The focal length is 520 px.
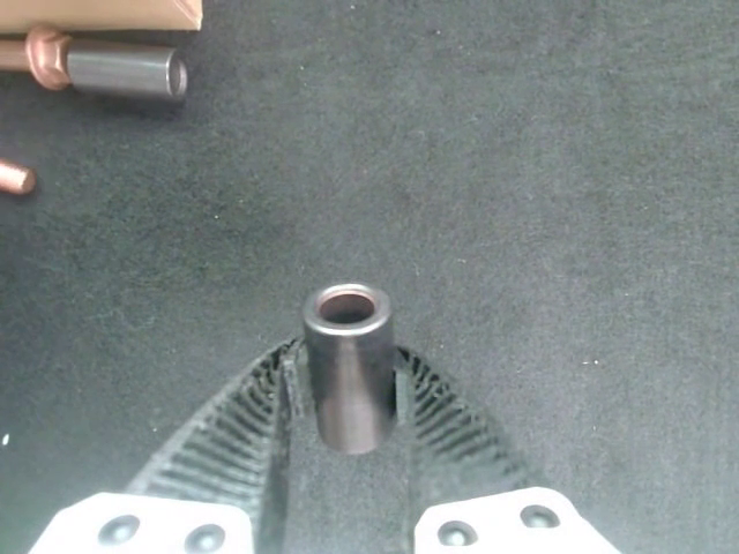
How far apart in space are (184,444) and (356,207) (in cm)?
11.9

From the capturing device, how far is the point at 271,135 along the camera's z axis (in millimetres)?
193

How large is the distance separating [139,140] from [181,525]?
0.514 ft

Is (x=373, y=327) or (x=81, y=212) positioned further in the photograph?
(x=81, y=212)

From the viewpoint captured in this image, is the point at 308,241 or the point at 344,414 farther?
the point at 308,241

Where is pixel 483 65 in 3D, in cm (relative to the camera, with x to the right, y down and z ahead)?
(4.3, -7.4, 19.1)

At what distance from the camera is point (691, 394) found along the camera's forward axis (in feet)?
0.64

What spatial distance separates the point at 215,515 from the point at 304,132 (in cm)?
14.5

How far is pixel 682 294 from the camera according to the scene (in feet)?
0.64

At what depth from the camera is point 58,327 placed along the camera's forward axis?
0.20 meters

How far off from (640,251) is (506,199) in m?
0.05

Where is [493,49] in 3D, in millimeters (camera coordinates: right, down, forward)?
(47, -80, 191)

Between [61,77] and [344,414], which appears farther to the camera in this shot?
[61,77]

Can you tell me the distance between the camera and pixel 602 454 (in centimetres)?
19.7

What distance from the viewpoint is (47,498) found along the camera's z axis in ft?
0.65

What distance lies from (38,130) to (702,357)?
0.26m

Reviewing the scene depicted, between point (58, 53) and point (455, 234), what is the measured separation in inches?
5.93

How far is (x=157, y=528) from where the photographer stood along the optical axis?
2.88 inches

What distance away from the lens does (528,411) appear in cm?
19.6

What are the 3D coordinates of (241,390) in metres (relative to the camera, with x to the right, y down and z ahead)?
(-0.025, 0.024, 0.106)

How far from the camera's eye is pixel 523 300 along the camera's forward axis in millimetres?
195
